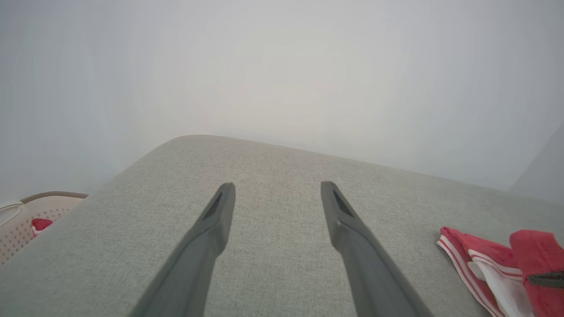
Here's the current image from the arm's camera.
> Depth-wise, the spot at (133, 293) or the spot at (386, 77): which comes first?
the spot at (133, 293)
> Along the viewing direction, how far away is the spot at (196, 189)?
30.7 centimeters
> Is the spot at (341, 304) in front of the spot at (161, 195), as seen from the camera? Answer yes or no.
yes
> Next: the spot at (243, 201) or the spot at (472, 75), which is closer to the camera?
the spot at (243, 201)
